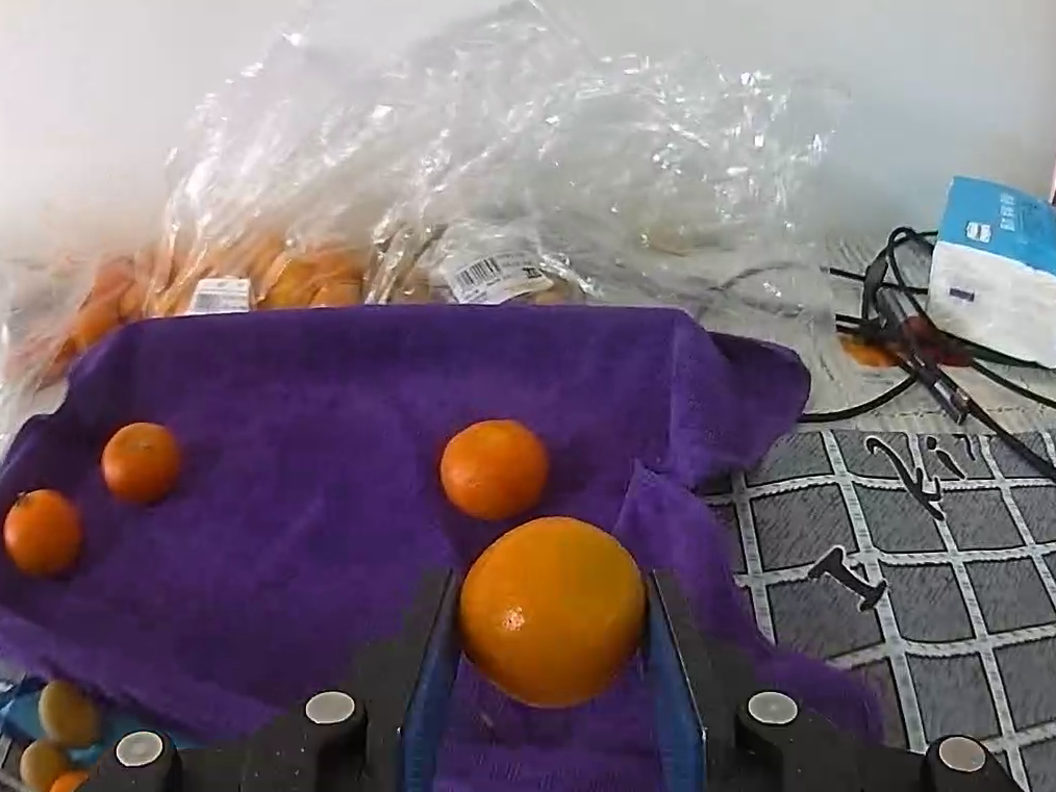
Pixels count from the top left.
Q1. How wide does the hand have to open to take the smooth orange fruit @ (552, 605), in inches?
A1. Maybe 1.2 inches.

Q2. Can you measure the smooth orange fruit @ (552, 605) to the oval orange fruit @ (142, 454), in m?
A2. I'd say 0.242 metres.

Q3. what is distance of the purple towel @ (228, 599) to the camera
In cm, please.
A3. About 22.3 centimetres from the camera.

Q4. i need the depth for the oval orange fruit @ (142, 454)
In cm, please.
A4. It's 25.2 centimetres away.

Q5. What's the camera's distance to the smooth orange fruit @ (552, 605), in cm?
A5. About 9.9 centimetres from the camera.

